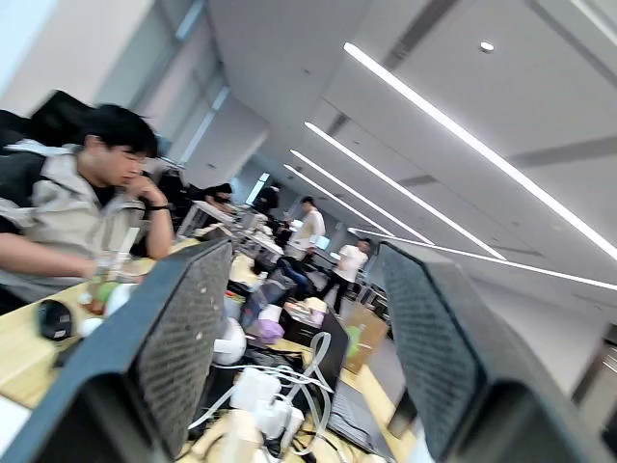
<question>Between the spot at pixel 19,257 and the spot at pixel 175,325, what's the distance?
a: 63 cm
b: 91 cm
c: 132 cm</question>
<answer>b: 91 cm</answer>
<question>Between the spot at pixel 146,293 and the spot at pixel 194,405, what's the distance?
a: 3 cm
b: 7 cm</question>
<answer>a: 3 cm</answer>
<question>Between the spot at pixel 22,318 and the spot at pixel 31,184, what's the distance?
a: 29 cm
b: 13 cm
c: 43 cm
d: 20 cm</question>
<answer>c: 43 cm</answer>
<question>Of the spot at pixel 15,288 and the spot at pixel 175,325, is the latter farther from the camera?
a: No
b: Yes</question>
<answer>a: No</answer>
<question>Looking at this photo, what's the depth of the spot at pixel 146,293?
a: 3 cm
b: 6 cm
c: 1 cm
d: 2 cm</question>
<answer>b: 6 cm</answer>
<question>Guess how far the spot at pixel 19,257 is from the lens.
a: 69 cm
b: 99 cm
c: 140 cm
d: 49 cm</question>
<answer>a: 69 cm</answer>
